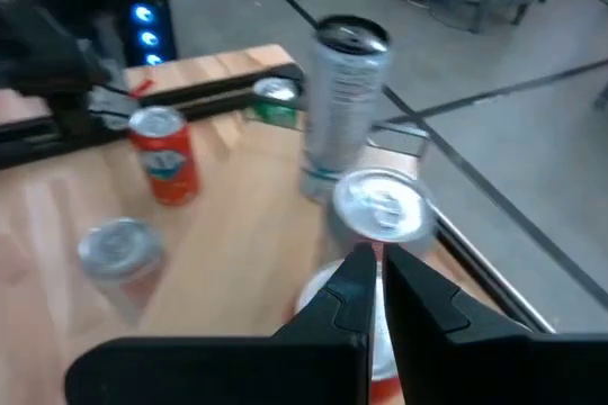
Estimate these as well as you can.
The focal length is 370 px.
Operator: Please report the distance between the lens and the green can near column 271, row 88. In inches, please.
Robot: About 19.3 in.
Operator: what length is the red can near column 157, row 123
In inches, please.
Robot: About 4.9 in.
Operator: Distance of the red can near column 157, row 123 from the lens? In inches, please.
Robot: About 16.5 in.
